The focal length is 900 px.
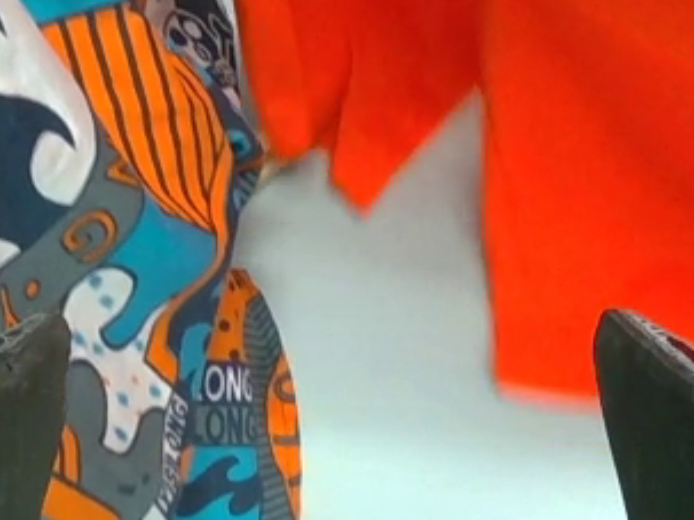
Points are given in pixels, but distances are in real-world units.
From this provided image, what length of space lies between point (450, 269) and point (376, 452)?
0.397 ft

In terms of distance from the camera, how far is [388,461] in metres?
0.51

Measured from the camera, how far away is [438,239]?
56.5 cm

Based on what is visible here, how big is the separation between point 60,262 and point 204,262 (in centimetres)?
8.8

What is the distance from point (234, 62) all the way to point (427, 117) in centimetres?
13.0

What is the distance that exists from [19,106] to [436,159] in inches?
14.54

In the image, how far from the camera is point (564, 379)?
0.51 metres

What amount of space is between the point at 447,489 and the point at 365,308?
121 millimetres

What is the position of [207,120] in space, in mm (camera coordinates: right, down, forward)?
(-59, -59, 377)

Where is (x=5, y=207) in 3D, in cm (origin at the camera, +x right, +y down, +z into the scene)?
(-9.9, -1.5, 25.9)

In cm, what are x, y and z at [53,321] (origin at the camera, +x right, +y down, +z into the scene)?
(-4.7, 1.0, 14.4)

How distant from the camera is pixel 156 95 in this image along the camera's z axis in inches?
13.75

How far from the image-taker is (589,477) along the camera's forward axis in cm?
48.1

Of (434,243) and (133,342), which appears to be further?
(434,243)

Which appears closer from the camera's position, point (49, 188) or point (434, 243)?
point (49, 188)

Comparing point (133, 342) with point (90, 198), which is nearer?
point (90, 198)

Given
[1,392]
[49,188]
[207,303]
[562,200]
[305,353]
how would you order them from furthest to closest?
[305,353]
[562,200]
[207,303]
[49,188]
[1,392]

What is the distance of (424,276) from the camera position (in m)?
0.56

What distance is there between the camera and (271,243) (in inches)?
23.15

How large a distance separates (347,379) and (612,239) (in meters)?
0.17

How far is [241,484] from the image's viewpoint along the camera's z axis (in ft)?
1.54

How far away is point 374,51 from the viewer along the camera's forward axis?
54.4 cm

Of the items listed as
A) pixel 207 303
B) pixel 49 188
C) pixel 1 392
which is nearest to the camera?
pixel 1 392
